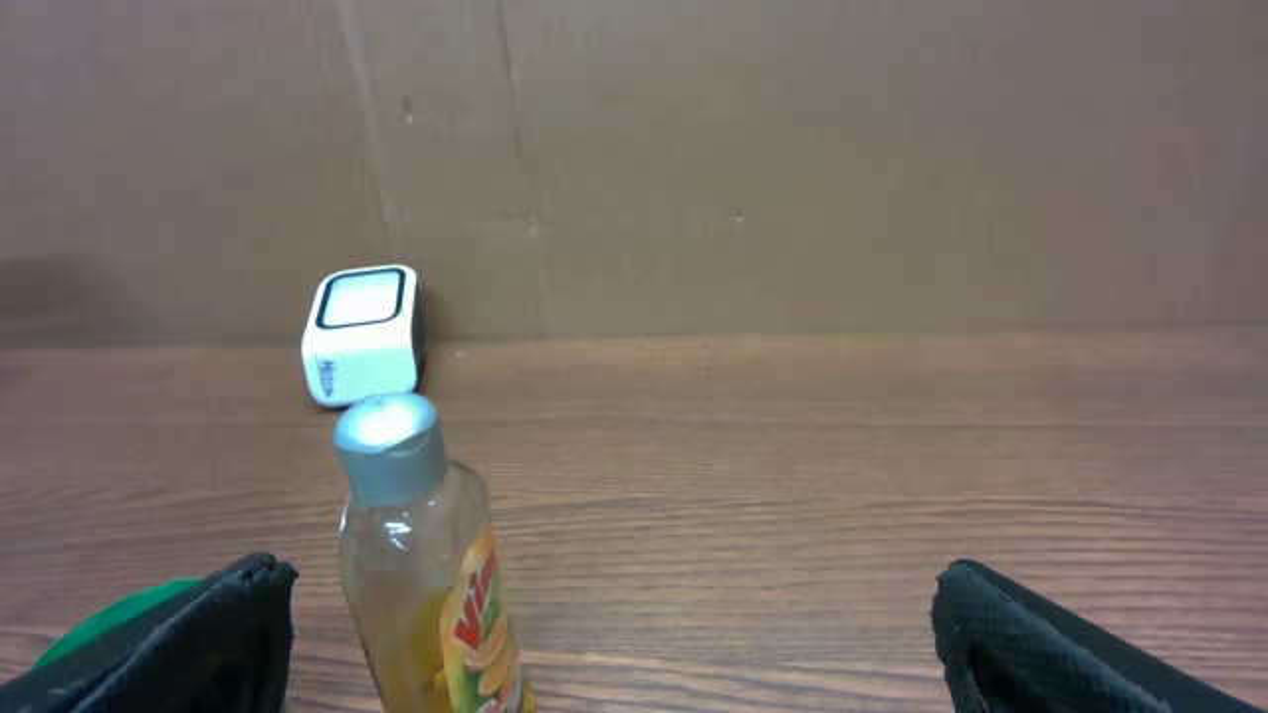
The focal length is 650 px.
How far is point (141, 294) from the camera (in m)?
0.705
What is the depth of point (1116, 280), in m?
0.569
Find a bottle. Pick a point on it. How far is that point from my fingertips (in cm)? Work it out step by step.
Where the fingertips would meet: at (626, 589), depth ~ 9.5 cm
Bottle: at (421, 573), depth ~ 20.2 cm
Ahead = object depth - fingertip depth = 20.2 - 9.5 = 10.7 cm
Right of the fingertips ~ -6.5 cm
Down from the fingertips ~ 3.5 cm
Distance = sqrt(ahead**2 + right**2 + down**2) = sqrt(10.7**2 + (-6.5)**2 + 3.5**2) = 13.0 cm
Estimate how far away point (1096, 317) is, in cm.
58.7
